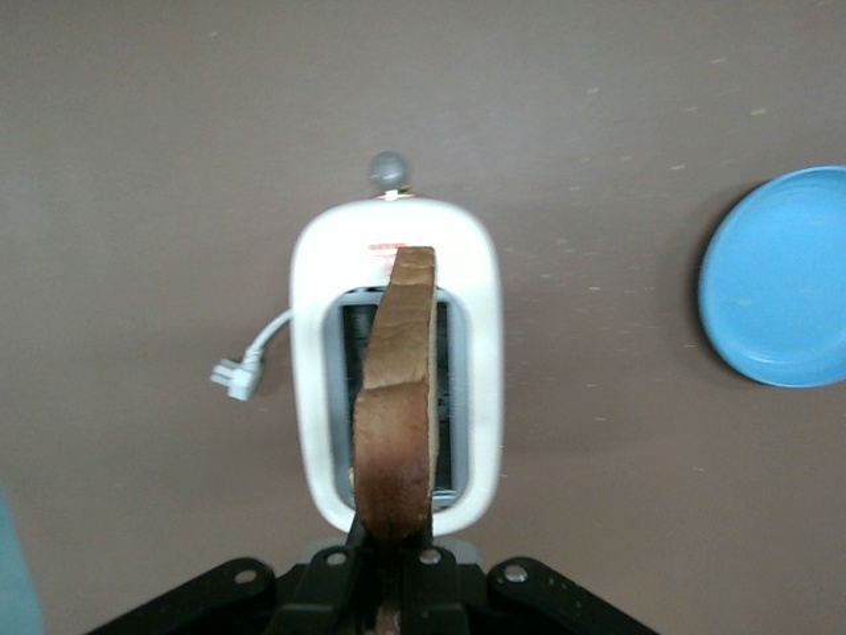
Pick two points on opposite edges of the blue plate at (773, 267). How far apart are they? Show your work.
True size ~ 18.2 cm
Edge pixels: (772, 181), (772, 384)
Size in the image = 384 - 181 = 203 px
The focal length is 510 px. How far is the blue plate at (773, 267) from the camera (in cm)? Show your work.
Depth = focal length * true size / size in the image = 510 * 18.2 / 203 = 45.7 cm
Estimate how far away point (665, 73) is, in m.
0.431
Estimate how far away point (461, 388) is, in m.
0.316
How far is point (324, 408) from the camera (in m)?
0.313
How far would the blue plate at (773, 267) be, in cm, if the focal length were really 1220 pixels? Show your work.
Depth = focal length * true size / size in the image = 1220 * 18.2 / 203 = 109.4 cm
